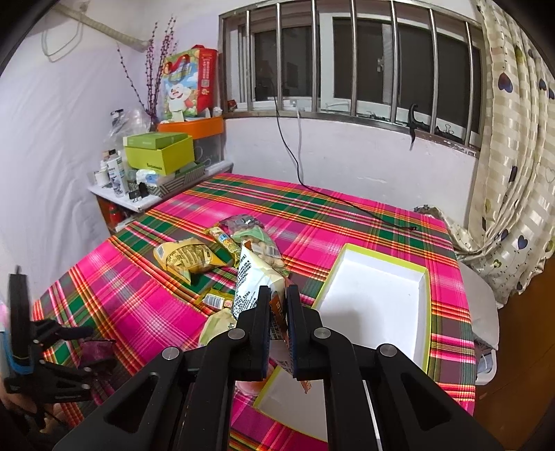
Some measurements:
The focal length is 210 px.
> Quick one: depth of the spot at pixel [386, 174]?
roughly 64.2 cm
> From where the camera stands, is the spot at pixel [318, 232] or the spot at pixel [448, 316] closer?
the spot at pixel [448, 316]
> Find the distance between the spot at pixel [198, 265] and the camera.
roughly 30.3 cm
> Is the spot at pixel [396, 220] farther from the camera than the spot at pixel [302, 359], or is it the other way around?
the spot at pixel [396, 220]
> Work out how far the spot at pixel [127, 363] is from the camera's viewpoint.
roughly 18.8 cm
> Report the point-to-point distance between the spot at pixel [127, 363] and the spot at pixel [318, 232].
roughly 40.5 cm
